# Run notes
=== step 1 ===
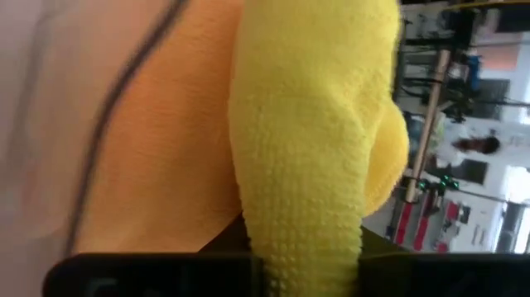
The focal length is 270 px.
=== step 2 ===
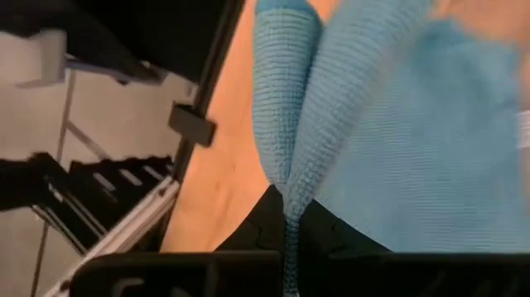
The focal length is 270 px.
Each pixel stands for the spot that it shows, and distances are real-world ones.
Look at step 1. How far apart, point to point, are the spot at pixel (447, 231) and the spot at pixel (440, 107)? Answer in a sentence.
The distance of the spot at pixel (447, 231) from the spot at pixel (440, 107) is about 2.05 metres.
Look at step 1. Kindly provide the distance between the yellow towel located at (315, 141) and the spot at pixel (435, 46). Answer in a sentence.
The straight-line distance between the yellow towel located at (315, 141) and the spot at pixel (435, 46) is 2.72 metres.
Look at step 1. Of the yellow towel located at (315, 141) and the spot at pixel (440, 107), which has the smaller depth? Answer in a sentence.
Comparing the yellow towel located at (315, 141) and the spot at pixel (440, 107), the smaller distance from the camera belongs to the yellow towel located at (315, 141).
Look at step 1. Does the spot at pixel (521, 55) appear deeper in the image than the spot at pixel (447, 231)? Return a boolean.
False
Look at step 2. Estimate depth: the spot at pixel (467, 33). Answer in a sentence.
In camera coordinates, the spot at pixel (467, 33) has a depth of 0.16 metres.
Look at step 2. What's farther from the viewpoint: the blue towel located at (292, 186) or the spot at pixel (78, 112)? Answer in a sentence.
Seen from the camera, of the blue towel located at (292, 186) and the spot at pixel (78, 112) the further one is the spot at pixel (78, 112).
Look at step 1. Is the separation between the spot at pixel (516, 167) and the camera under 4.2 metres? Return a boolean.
True
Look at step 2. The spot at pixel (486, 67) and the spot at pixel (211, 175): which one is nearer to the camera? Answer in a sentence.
For the spot at pixel (486, 67) versus the spot at pixel (211, 175), closer to the camera is the spot at pixel (486, 67).
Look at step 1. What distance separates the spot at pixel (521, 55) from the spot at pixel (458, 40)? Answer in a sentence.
The straight-line distance between the spot at pixel (521, 55) and the spot at pixel (458, 40) is 1.22 metres.
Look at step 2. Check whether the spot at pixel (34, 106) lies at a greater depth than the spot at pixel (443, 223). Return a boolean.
True
